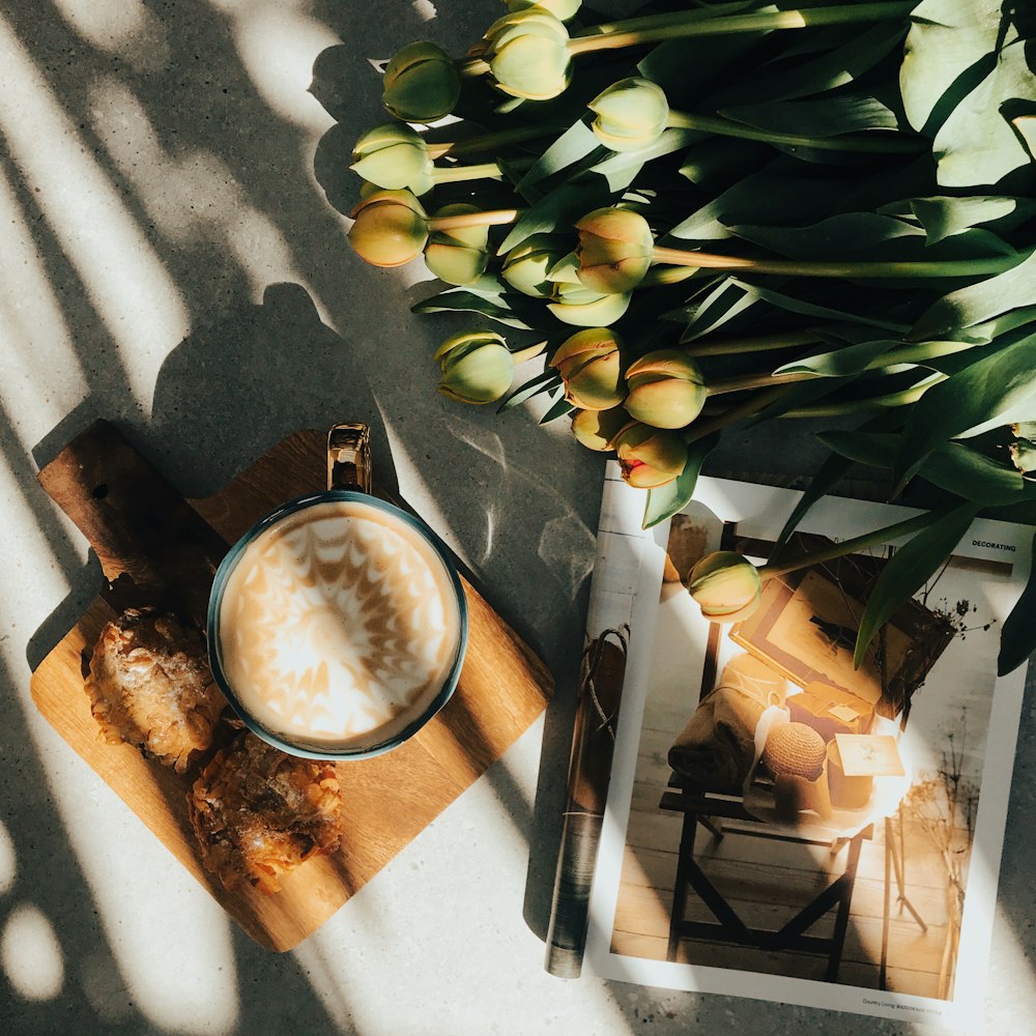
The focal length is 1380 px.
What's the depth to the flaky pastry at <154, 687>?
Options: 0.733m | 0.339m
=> 0.733m
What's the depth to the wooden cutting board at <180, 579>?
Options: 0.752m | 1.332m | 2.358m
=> 0.752m
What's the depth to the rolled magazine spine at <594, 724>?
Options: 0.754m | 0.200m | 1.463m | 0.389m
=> 0.754m
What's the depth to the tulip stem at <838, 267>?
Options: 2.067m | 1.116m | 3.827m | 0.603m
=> 0.603m
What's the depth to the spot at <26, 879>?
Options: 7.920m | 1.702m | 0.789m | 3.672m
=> 0.789m
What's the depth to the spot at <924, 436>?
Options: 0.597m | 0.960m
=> 0.597m
